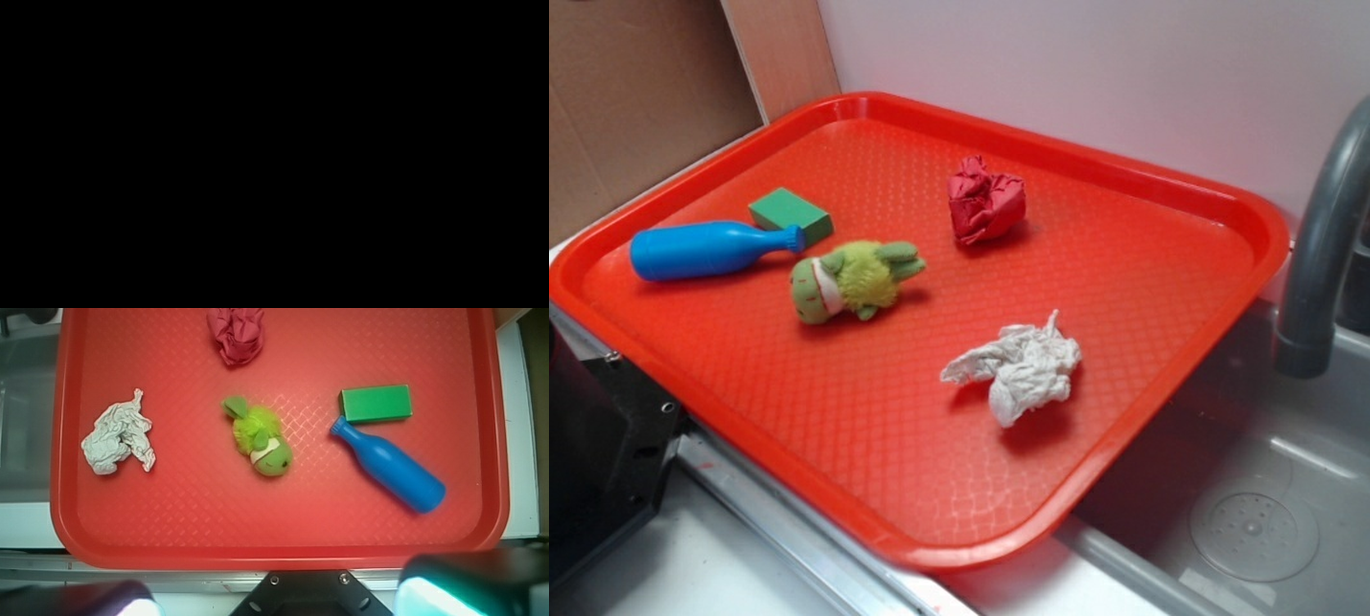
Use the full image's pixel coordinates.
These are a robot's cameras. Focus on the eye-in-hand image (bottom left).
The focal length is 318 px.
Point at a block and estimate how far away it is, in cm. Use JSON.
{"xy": [377, 403], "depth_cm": 27.2}
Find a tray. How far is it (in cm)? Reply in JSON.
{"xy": [281, 534], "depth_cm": 28.2}
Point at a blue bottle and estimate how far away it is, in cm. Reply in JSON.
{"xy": [388, 464], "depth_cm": 25.9}
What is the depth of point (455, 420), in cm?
28.8
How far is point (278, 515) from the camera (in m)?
0.282
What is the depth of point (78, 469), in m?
0.280
